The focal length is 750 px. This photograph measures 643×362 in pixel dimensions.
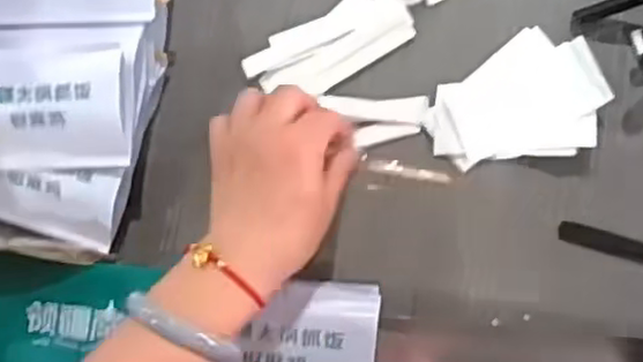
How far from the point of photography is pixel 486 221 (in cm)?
47.4

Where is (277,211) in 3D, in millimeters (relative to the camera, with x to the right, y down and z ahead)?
(-23, 16, 402)

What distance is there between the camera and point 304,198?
411 mm

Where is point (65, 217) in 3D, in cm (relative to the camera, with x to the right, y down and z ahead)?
(-16.7, 2.4, 49.0)

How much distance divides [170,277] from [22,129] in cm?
15.6

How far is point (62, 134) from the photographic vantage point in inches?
18.67

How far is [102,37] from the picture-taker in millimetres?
475

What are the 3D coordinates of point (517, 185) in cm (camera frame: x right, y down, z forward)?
(12.4, 0.3, 47.1)

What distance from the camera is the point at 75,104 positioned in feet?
1.540

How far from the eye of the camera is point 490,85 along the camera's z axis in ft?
1.575

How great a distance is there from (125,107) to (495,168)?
9.29 inches

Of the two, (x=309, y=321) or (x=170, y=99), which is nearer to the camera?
(x=309, y=321)

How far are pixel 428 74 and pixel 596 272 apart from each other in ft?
0.532

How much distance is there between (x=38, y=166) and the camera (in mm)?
485

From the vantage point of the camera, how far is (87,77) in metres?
0.467

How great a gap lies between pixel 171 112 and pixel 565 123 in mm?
259

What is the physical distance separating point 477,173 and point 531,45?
0.297 ft

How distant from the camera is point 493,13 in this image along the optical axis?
1.605ft

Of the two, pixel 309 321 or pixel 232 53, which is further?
pixel 232 53

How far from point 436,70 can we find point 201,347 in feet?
0.753
